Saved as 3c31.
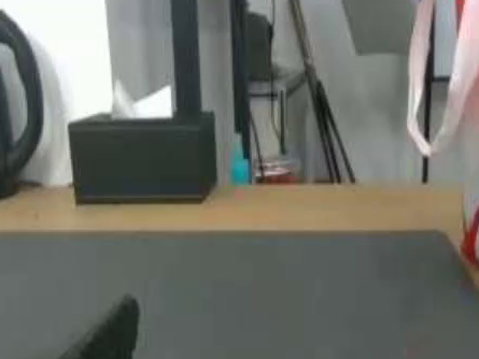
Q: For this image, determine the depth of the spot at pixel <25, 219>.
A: 773 millimeters
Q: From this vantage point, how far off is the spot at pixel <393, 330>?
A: 417 millimeters
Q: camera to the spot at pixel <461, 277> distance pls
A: 510 millimeters
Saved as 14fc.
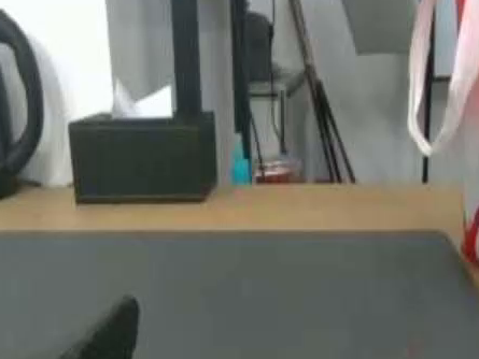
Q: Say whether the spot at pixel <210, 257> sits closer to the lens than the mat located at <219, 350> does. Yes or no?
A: No
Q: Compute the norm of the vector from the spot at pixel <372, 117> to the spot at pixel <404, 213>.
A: 2803 millimeters
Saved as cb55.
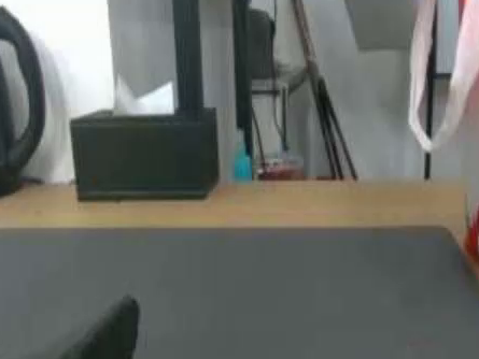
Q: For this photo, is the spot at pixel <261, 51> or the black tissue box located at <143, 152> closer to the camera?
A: The black tissue box located at <143, 152>
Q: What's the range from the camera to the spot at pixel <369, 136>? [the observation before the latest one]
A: 3457 millimeters
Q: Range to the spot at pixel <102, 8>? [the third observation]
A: 916 millimeters
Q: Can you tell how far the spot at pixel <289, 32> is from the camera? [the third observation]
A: 3409 millimeters
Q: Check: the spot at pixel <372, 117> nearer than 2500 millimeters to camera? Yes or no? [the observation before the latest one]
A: No
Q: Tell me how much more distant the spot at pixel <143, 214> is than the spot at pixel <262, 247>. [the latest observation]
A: 147 millimeters
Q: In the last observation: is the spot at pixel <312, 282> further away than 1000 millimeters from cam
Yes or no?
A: No
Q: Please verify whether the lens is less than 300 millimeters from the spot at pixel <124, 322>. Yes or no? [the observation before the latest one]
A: Yes
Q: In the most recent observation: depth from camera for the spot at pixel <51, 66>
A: 948 millimeters
